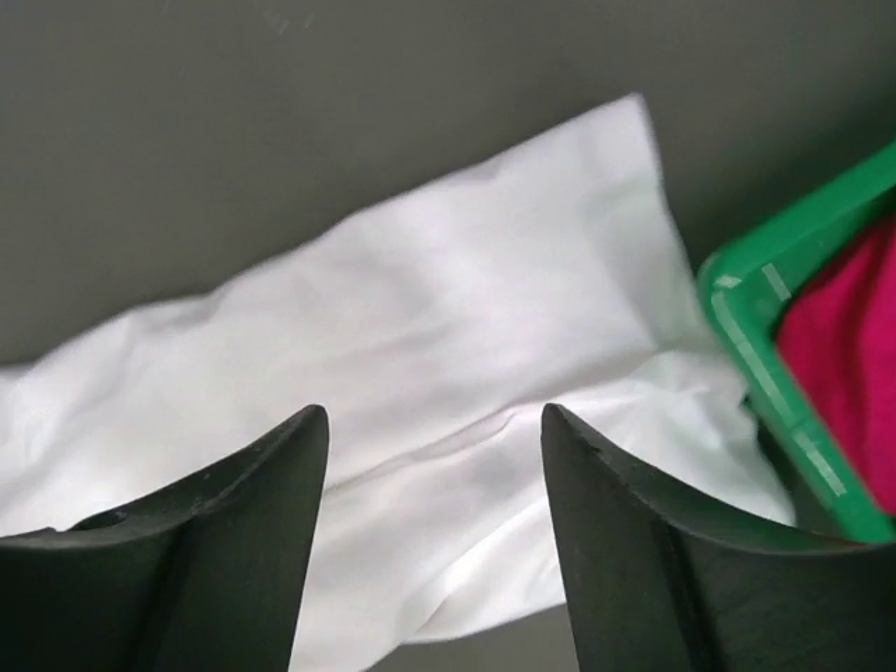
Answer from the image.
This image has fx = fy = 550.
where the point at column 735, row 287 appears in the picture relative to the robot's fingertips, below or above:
above
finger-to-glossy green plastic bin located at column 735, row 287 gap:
4 inches
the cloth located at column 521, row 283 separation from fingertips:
4 inches
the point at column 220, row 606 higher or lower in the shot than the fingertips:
lower
